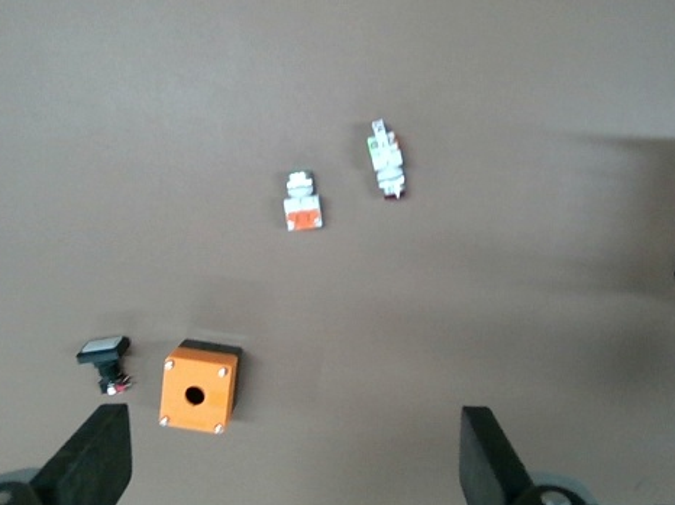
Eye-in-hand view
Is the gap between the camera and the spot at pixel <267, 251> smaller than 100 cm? Yes.
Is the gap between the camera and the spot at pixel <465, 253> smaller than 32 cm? No.
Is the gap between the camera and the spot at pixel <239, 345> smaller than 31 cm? No.
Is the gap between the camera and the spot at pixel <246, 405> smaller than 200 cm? Yes.
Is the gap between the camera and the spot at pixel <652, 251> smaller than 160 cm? Yes.
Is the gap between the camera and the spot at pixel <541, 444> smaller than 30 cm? No.
